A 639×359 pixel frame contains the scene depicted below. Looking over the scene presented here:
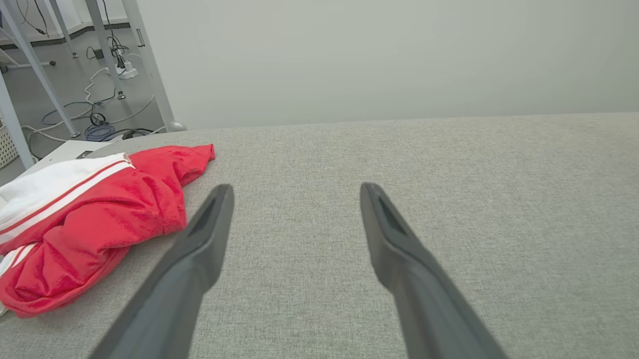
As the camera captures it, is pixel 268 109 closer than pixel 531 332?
No

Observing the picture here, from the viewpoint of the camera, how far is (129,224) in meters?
0.232

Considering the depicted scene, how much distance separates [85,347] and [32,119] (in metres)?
1.645

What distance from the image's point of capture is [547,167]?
356mm

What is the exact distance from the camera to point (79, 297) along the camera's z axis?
23.4 cm

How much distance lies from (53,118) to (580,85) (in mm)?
1843

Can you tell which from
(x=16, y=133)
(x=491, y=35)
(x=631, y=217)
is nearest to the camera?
(x=631, y=217)

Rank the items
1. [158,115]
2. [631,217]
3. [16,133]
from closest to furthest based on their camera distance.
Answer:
[631,217] → [16,133] → [158,115]

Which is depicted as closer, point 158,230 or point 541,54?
point 158,230

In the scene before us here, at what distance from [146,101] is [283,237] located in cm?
145.3

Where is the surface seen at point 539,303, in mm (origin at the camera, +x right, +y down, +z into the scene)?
(154, 88, 237)

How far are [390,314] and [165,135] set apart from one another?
40.2 centimetres

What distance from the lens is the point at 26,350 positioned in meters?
0.203

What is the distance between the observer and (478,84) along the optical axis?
26.76 inches

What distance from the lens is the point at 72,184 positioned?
260mm

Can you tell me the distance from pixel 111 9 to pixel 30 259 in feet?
9.555

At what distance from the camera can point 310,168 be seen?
1.176ft

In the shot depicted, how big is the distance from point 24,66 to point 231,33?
2.330 m

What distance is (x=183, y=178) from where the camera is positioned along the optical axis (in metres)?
0.335

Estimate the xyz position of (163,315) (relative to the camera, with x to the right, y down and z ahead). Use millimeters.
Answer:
(-32, 28, 62)

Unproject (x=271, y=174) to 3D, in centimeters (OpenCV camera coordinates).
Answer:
(-5.5, -0.6, 35.2)

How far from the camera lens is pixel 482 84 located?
68.0cm

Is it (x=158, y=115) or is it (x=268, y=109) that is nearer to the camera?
(x=268, y=109)
